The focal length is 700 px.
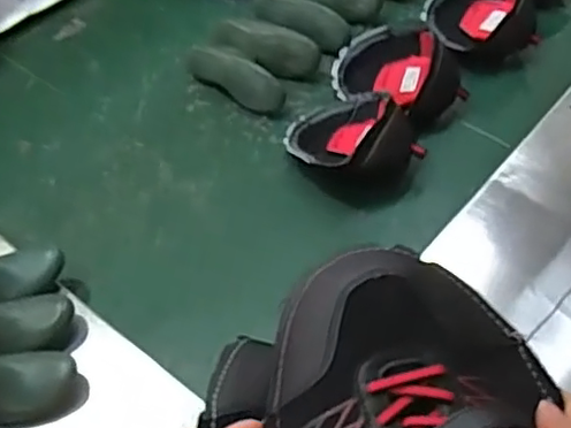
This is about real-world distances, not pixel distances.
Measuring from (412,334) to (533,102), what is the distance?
2.447 feet

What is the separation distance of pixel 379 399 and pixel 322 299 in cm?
6.0

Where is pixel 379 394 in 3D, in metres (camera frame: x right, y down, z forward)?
(0.046, 0.088, 0.332)

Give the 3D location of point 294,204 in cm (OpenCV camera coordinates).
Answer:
(1.3, -1.1, 90.9)

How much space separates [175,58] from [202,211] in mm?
316

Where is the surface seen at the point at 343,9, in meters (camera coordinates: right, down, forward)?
(0.092, -0.314, 1.108)

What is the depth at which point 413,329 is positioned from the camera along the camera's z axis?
13.86 inches

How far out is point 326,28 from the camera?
1078 mm

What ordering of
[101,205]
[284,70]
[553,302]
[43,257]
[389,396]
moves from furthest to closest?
[284,70], [101,205], [43,257], [553,302], [389,396]

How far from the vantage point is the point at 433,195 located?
0.907 m

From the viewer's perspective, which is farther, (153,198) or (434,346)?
(153,198)

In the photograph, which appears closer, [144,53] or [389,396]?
[389,396]

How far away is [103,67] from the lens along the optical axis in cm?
113.1

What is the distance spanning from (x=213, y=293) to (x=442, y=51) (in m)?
0.450

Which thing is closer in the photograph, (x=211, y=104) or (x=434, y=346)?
(x=434, y=346)

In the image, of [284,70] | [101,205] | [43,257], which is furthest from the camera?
[284,70]

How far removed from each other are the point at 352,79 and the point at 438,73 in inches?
5.24

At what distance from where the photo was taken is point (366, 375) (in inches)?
13.29

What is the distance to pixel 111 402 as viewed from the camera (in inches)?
29.66

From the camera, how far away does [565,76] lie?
1.015m

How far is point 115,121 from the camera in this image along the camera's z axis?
105.0 centimetres

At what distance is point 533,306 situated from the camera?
0.750 meters

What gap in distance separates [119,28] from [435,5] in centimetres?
51.0
